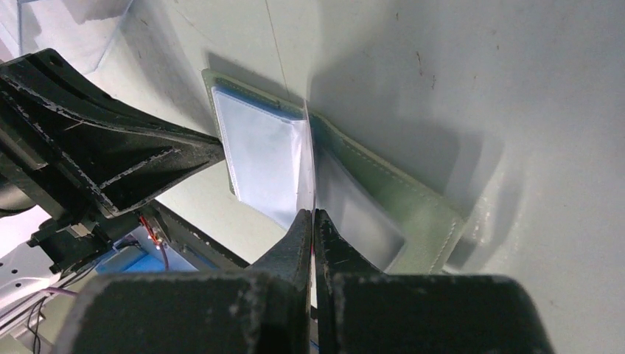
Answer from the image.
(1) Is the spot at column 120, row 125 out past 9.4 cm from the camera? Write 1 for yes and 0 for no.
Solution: 1
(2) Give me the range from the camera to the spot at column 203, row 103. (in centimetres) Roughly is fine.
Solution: 21
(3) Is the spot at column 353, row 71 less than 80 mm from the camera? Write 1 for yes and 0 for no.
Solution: 0
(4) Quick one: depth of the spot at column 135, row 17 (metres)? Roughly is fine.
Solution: 0.21
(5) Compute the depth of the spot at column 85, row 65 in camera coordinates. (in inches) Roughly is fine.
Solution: 12
